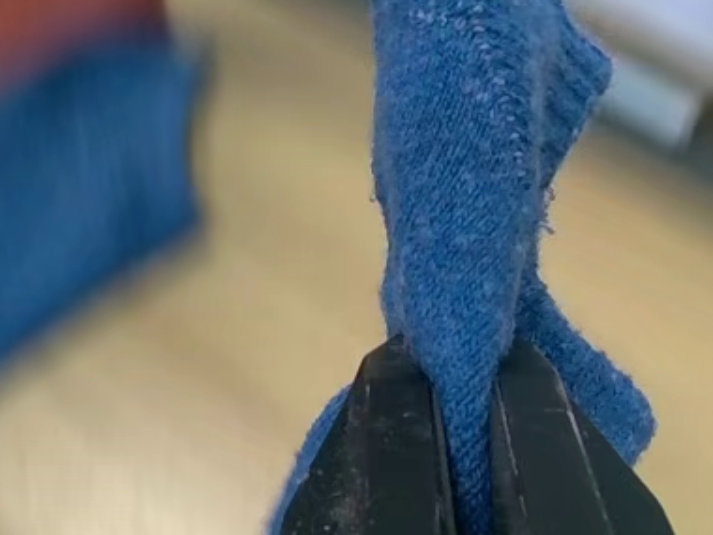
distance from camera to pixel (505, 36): 90 millimeters.
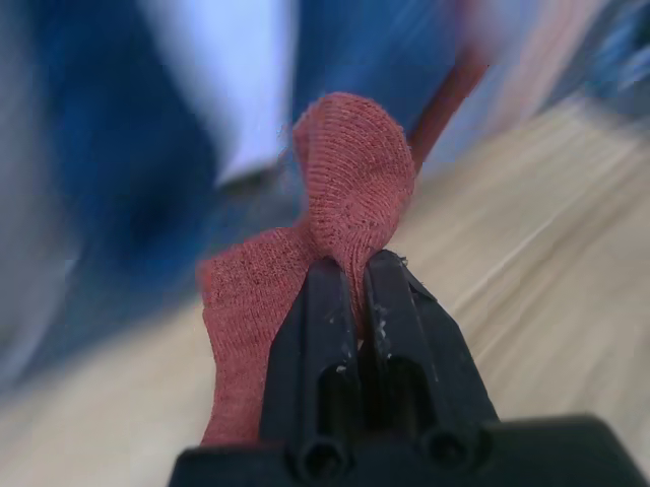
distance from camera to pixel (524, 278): 280 millimeters.
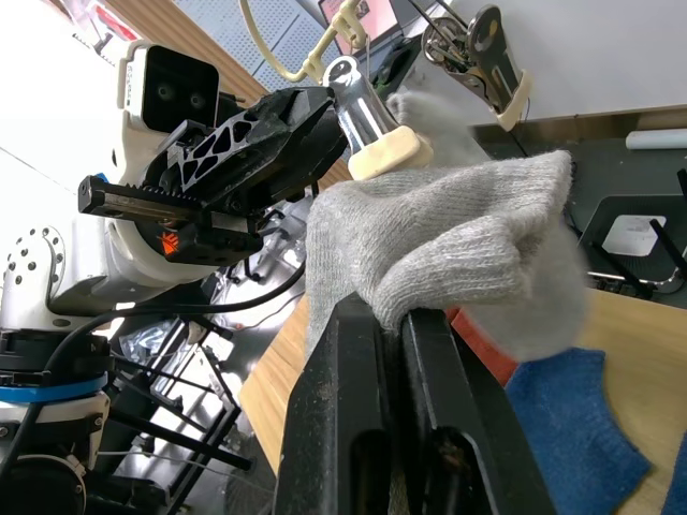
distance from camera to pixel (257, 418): 537 millimeters.
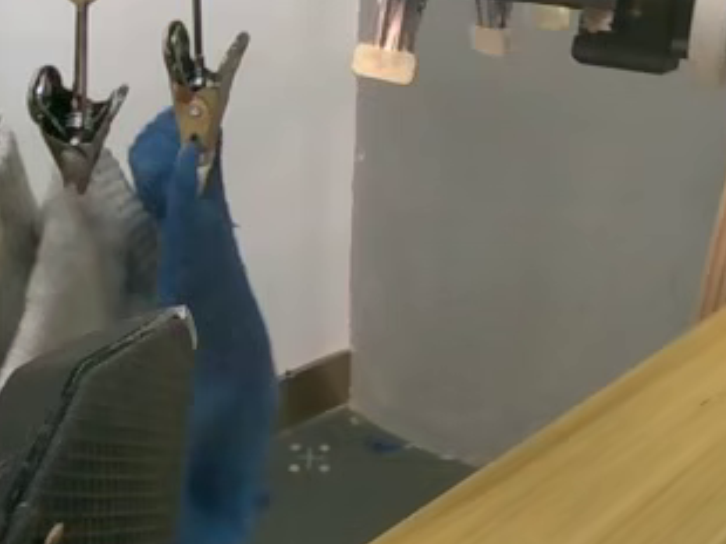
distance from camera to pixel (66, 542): 71 millimeters.
